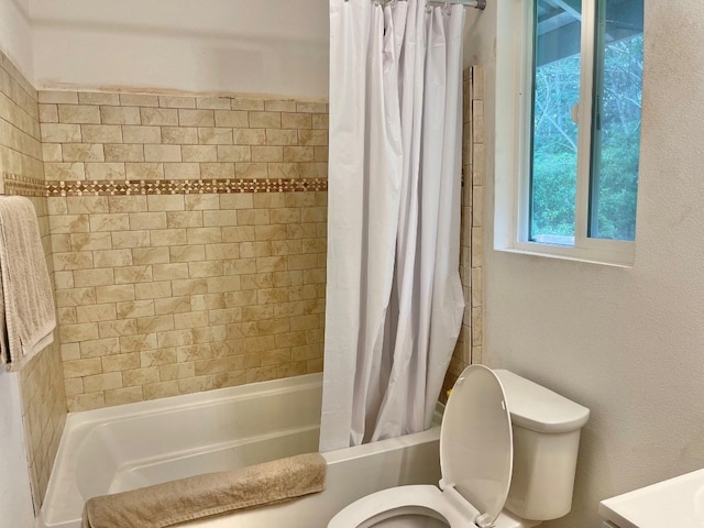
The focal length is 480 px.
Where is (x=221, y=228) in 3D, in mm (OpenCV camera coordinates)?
(-696, -191, 2564)

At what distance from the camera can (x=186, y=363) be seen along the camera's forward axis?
2.59m

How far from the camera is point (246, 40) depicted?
2539 mm

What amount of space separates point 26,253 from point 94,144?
117 cm

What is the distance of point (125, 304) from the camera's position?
8.02 feet

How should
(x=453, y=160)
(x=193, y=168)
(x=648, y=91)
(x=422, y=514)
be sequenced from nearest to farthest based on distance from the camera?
(x=648, y=91), (x=422, y=514), (x=453, y=160), (x=193, y=168)

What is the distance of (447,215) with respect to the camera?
6.69 feet

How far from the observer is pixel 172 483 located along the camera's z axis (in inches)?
65.4

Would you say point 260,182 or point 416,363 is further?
point 260,182

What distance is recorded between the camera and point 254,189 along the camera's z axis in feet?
8.54

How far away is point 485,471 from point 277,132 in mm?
1941

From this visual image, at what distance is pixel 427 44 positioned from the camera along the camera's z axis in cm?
192

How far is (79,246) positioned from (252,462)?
56.2 inches

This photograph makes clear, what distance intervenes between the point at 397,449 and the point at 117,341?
4.95 feet

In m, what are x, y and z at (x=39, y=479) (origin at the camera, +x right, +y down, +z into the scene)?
(-1.08, 0.74, 1.66)

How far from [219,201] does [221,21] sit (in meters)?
0.92

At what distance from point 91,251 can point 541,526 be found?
7.61 ft

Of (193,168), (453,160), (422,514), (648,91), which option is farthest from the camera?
(193,168)

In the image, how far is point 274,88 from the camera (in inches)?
103

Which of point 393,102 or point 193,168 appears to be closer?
point 393,102

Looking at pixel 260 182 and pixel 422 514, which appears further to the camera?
pixel 260 182

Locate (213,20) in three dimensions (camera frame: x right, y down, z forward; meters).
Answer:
(-0.71, -1.25, 2.46)

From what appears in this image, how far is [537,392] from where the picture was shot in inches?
66.7
